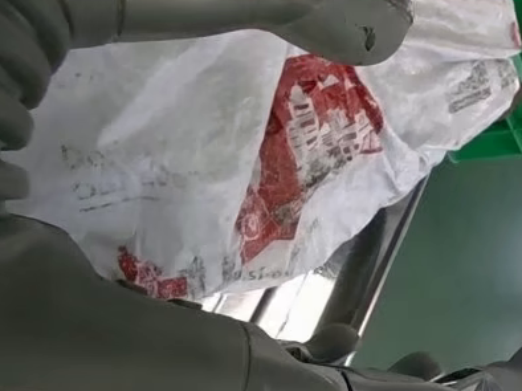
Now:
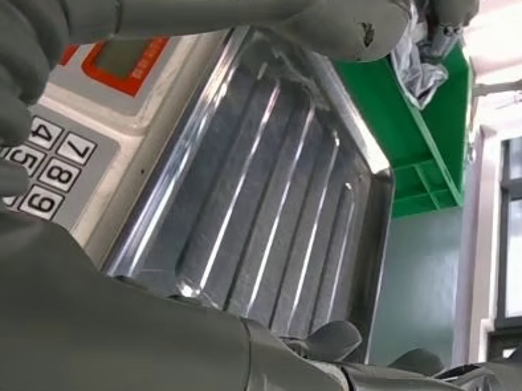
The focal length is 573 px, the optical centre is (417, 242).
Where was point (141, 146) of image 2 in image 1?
out of view
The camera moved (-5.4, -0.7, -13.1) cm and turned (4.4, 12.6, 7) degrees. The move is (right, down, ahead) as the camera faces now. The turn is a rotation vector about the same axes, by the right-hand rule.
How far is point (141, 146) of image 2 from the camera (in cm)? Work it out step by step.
In image 1: out of view, so can't triangulate
Estimated depth ~ 30.1 cm
